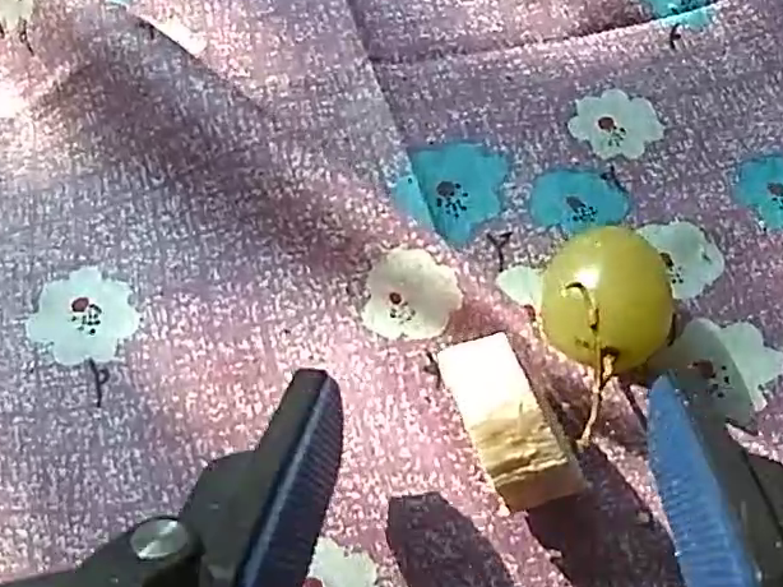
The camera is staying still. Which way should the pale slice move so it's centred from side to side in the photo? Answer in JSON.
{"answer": "left"}
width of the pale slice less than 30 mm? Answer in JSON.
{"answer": true}
